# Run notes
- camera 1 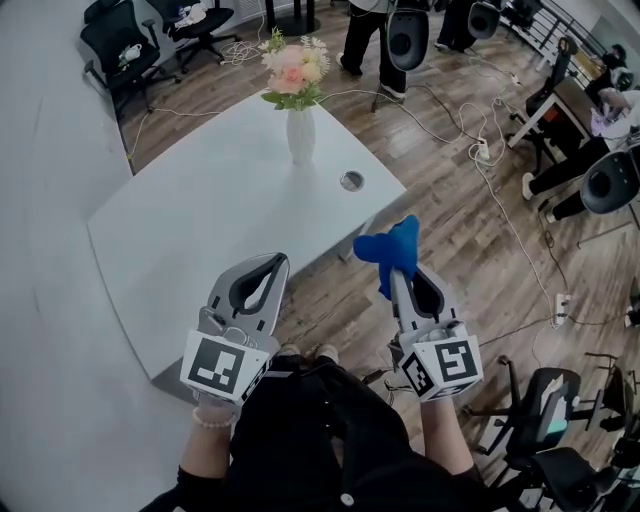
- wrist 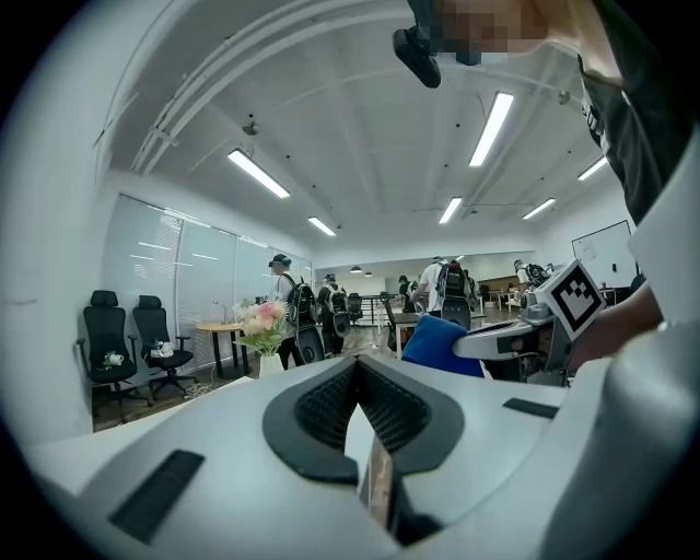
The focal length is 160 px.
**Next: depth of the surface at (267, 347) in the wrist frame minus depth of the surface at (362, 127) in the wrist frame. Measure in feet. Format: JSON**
{"value_ft": -6}

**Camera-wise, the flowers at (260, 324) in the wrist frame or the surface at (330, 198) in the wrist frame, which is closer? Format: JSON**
{"value": "flowers at (260, 324) in the wrist frame"}

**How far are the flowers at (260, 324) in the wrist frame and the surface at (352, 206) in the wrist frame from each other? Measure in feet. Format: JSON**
{"value_ft": 15}

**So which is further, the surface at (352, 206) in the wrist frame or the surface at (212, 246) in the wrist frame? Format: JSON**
{"value": "surface at (352, 206) in the wrist frame"}

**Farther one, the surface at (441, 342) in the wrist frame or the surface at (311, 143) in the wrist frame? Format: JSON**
{"value": "surface at (311, 143) in the wrist frame"}

